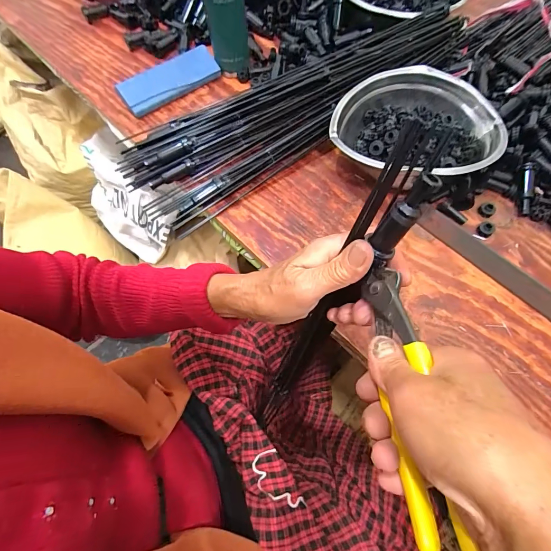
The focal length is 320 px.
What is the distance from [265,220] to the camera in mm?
437

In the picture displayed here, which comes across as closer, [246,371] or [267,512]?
[267,512]

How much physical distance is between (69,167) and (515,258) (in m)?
1.214

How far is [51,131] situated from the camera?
105.1 centimetres

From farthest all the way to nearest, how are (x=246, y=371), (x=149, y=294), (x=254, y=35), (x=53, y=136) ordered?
(x=53, y=136), (x=254, y=35), (x=246, y=371), (x=149, y=294)

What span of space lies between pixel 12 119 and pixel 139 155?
924mm

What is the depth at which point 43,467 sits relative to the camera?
171mm

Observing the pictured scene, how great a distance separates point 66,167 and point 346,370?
111.1cm

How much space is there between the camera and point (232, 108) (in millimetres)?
472

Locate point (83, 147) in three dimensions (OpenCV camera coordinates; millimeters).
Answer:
(-499, -331, 871)

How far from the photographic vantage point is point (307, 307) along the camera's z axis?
24.3 cm

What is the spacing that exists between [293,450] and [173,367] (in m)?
0.263

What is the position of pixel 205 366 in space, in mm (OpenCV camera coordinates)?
(-99, 131, 460)

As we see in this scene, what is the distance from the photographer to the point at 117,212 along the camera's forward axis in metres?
0.896

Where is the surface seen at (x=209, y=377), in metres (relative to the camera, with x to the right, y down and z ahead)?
(-0.092, 0.145, 0.452)

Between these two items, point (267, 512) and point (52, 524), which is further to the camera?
point (267, 512)

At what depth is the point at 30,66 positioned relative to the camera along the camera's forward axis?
1087mm

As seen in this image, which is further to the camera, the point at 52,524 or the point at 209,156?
the point at 209,156

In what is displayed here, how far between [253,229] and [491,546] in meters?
0.369

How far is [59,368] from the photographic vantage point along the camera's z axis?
18.4cm

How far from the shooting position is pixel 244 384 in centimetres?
48.8

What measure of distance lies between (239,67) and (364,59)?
20.5 cm

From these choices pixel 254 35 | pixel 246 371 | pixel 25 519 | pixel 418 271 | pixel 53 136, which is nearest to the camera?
pixel 25 519
